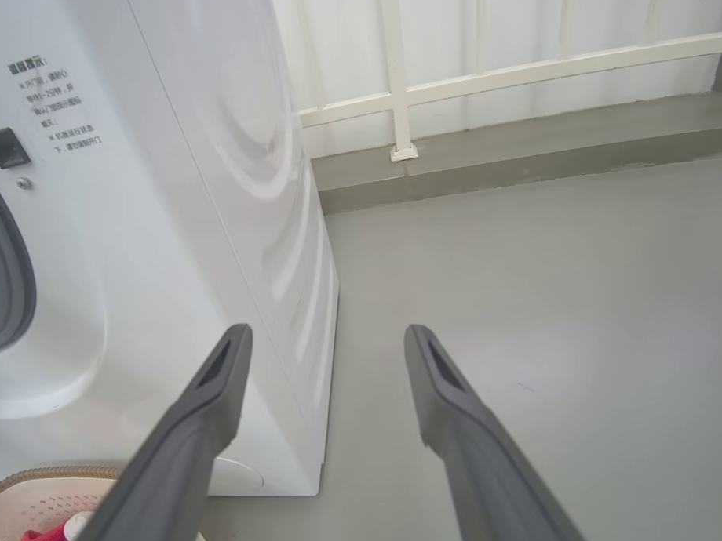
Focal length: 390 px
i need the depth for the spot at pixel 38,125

0.196 m

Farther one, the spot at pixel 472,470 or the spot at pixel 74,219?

The spot at pixel 74,219

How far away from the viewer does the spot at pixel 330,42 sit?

1.116 m

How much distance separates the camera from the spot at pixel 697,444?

0.487 m

